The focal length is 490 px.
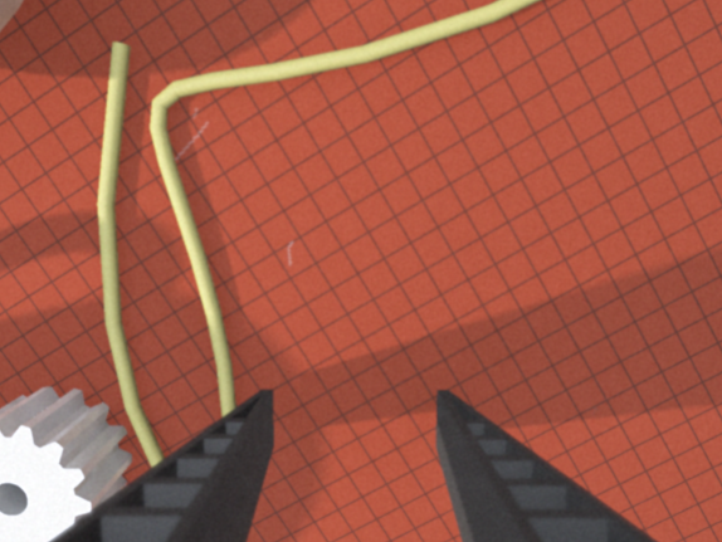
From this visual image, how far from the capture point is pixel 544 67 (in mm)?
120

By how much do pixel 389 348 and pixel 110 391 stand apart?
80 mm

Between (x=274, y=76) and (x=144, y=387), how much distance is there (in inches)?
3.62

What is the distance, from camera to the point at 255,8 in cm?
11.9

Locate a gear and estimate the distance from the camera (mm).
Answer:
(37, 465), 119 mm

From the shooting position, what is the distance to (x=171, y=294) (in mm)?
133

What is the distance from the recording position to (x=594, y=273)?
0.130 meters

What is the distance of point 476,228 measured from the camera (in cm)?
12.8

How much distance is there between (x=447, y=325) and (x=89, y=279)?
98mm

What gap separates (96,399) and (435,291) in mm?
100

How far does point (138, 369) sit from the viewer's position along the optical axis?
0.449 ft

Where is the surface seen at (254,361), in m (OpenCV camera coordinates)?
(-0.029, 0.025, 0.136)

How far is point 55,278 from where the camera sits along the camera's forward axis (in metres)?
0.133

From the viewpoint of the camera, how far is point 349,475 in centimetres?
14.2

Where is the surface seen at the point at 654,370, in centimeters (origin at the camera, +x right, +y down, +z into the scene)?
(7.9, 2.7, 13.4)
